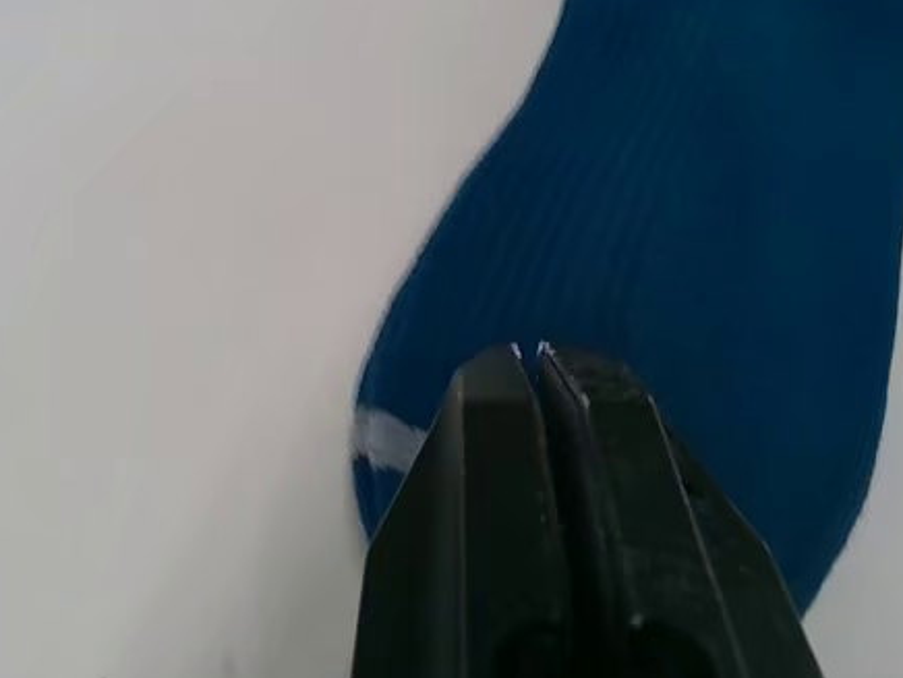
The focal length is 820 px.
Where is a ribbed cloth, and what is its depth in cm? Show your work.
Pixel: (680, 210)
Edge pixels: (475, 167), (897, 286)
Size in pixels = sqrt((897 - 475)^2 + (286 - 167)^2) = 438 px
Real size: about 7.3 cm
Depth = focal length * real size / size in pixels = 820 * 7.3 / 438 = 13.7 cm
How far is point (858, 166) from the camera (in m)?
0.144
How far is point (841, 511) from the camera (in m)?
0.110
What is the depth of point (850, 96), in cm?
15.5
